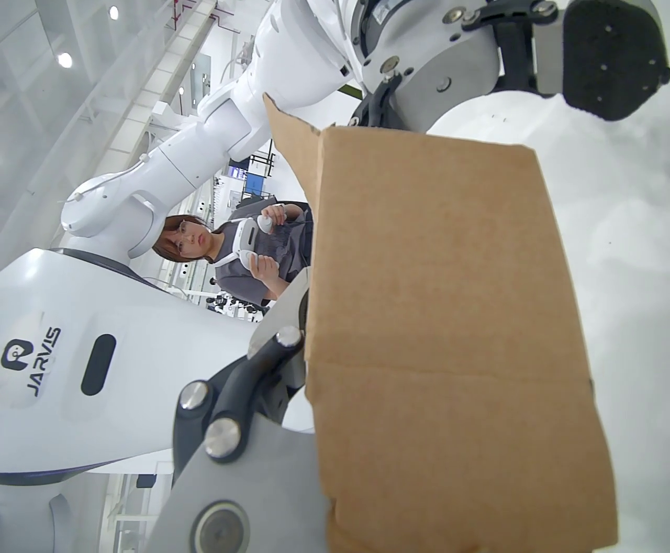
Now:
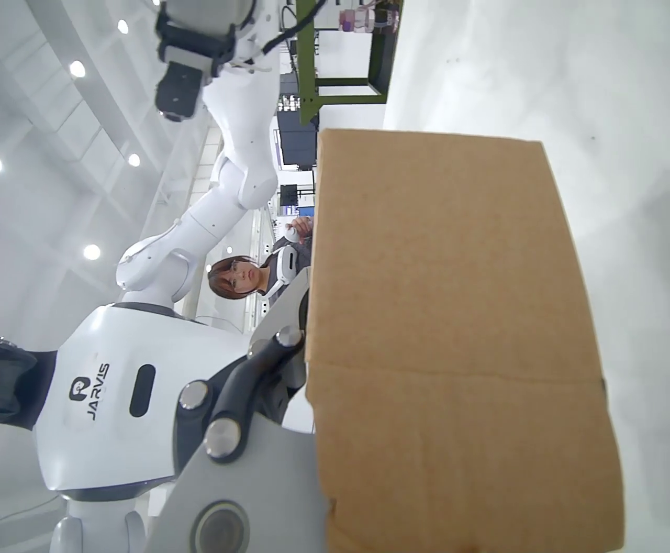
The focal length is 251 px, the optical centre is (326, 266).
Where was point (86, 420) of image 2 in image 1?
[25, 395]
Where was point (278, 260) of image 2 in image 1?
[237, 231]
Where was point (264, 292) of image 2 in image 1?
[212, 260]
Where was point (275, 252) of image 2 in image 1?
[234, 221]
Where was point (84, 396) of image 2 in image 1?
[23, 365]
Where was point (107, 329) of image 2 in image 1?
[51, 282]
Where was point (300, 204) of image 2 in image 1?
[251, 170]
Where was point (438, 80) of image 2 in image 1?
[477, 129]
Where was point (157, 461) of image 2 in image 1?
[108, 445]
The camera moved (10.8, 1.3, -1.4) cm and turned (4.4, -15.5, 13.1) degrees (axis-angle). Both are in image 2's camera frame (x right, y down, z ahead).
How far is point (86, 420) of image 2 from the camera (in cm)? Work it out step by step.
Match in image 1: (25, 395)
Lens distortion: too large to triangulate
Depth by eye ~ 29.6 cm
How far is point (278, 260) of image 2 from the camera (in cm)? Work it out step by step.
Match in image 1: (237, 231)
Lens distortion: small
Corrected for the turn = (237, 231) rotated by (-4.4, 15.5, -13.1) degrees = (305, 264)
Disparity in x = 305 - 278 = 27 px
Pixels from centre = 305 - 326 = -21 px
Depth = (focal length * move right - pixels from centre * move ahead) / disparity = (251 * 10.8 - (-21) * (-1.4)) / 27 = (2710.8 - 29.4) / 27 = 2681.4 / 27 = 99.3 cm
